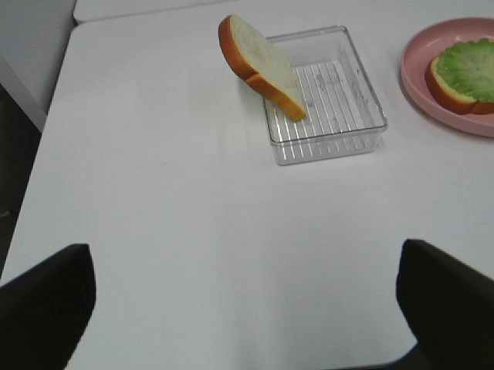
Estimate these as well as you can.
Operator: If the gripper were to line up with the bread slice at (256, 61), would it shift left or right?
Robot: right
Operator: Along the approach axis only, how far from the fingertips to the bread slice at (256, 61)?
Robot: 356mm
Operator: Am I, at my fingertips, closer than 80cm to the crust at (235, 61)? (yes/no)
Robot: yes
